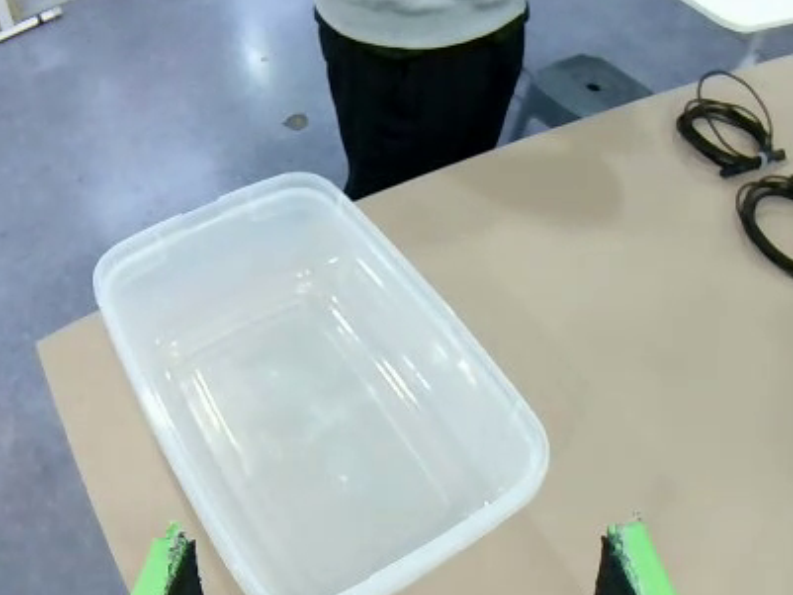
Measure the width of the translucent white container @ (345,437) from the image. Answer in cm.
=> 21.2
